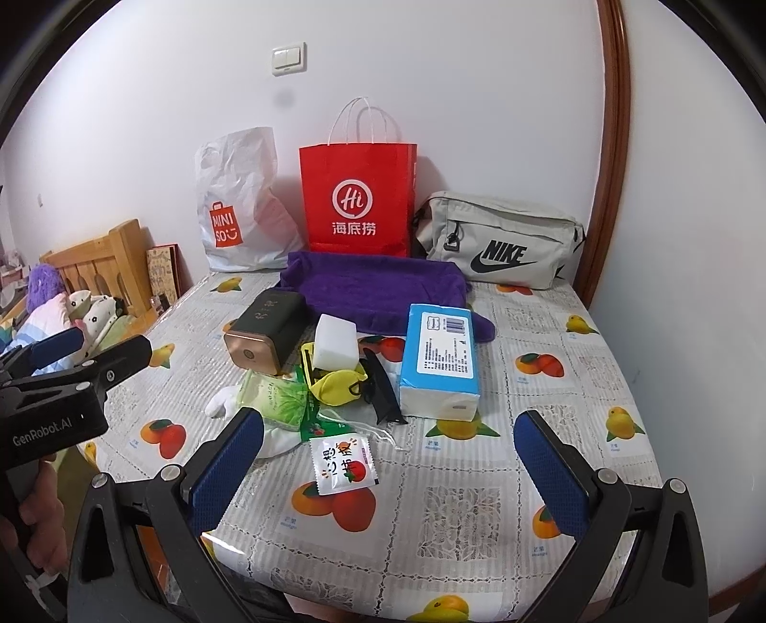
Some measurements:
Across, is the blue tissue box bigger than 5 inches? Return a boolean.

false

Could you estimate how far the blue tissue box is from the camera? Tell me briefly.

12.7 inches, roughly.

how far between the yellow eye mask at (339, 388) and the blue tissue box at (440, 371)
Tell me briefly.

Roughly 4.5 inches.

